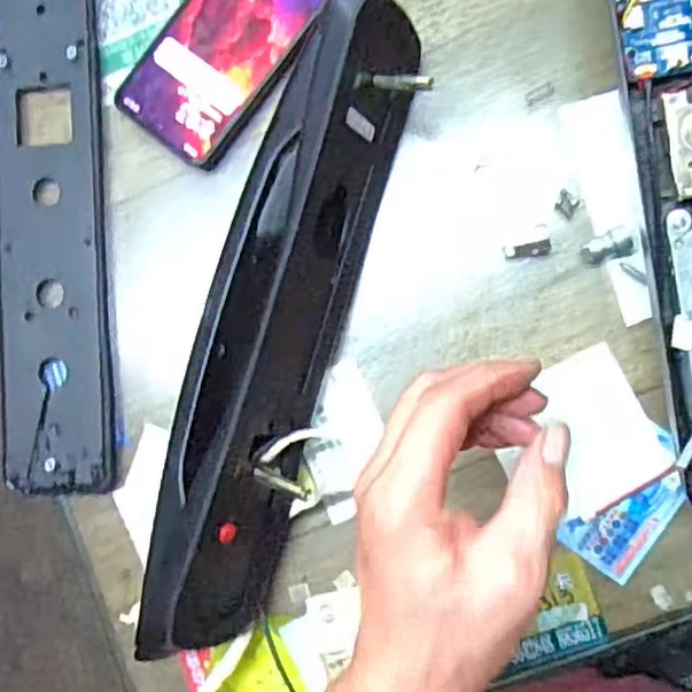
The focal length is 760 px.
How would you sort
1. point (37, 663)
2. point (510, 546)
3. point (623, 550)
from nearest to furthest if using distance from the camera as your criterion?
point (510, 546) → point (623, 550) → point (37, 663)

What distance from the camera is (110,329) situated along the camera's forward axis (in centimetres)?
49.7

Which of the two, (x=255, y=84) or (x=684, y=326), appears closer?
(x=684, y=326)

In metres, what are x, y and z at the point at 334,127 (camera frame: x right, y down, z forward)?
(-0.006, -0.120, 0.410)

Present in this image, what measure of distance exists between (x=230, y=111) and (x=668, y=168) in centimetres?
26.3

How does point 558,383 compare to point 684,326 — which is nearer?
point 684,326

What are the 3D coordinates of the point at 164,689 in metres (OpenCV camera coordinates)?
(-0.117, 0.222, 0.499)

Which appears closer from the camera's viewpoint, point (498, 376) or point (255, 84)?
point (498, 376)

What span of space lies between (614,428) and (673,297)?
0.304 ft

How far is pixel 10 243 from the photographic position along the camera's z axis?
510 mm

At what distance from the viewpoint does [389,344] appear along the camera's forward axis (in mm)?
470

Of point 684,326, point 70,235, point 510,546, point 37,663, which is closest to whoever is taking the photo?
point 510,546

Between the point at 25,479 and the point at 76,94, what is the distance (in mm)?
258

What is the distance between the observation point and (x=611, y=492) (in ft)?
1.457

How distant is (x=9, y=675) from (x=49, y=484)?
4.027ft

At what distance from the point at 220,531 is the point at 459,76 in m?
0.308

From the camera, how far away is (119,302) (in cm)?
49.9

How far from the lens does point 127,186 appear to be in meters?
0.500

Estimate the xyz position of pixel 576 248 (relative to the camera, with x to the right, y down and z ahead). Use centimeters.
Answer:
(13.9, -5.9, 45.1)

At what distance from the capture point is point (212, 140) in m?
0.479

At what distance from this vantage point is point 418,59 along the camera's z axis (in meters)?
0.454

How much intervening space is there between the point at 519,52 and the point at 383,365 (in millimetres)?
212

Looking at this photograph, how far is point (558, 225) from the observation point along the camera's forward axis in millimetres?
453
